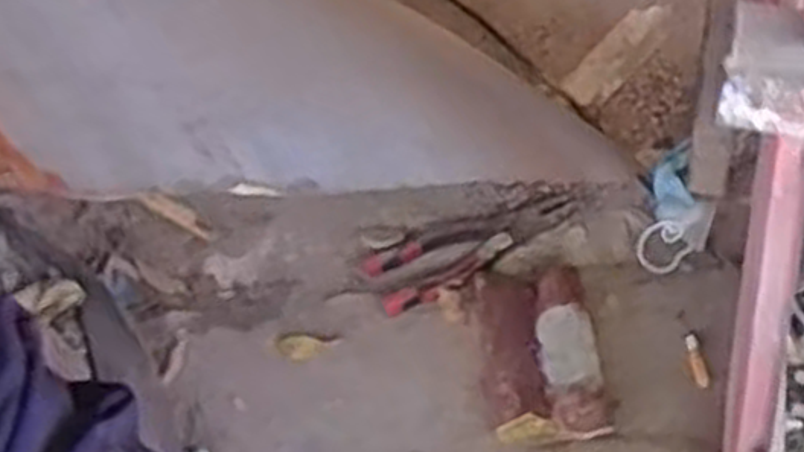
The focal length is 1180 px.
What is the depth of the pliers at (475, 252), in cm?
105.2
